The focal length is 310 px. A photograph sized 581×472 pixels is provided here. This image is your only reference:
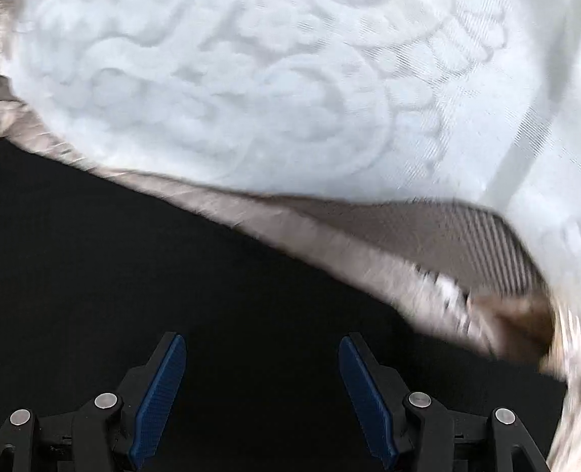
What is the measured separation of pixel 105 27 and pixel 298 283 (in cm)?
19.9

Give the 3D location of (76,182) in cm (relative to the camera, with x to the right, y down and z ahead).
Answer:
(-15.2, -4.2, 18.3)

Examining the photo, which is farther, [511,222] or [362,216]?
[362,216]

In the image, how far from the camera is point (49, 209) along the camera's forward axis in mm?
166

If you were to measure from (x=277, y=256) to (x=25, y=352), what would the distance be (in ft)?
0.51

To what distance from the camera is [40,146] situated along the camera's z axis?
0.21m

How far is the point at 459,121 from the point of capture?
0.350 ft

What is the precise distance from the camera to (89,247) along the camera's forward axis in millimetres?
155

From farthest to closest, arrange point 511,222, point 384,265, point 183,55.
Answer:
point 384,265 > point 183,55 > point 511,222

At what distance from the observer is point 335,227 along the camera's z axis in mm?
183

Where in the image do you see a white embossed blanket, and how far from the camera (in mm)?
(288, 47), 119 mm

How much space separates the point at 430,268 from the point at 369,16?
0.461 ft

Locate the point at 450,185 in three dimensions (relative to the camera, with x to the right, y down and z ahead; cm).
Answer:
(7.0, -2.3, 12.2)

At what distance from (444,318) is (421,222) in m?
0.06

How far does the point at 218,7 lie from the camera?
0.12m

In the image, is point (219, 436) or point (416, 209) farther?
point (416, 209)

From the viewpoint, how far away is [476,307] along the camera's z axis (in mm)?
165

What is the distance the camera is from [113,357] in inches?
4.89
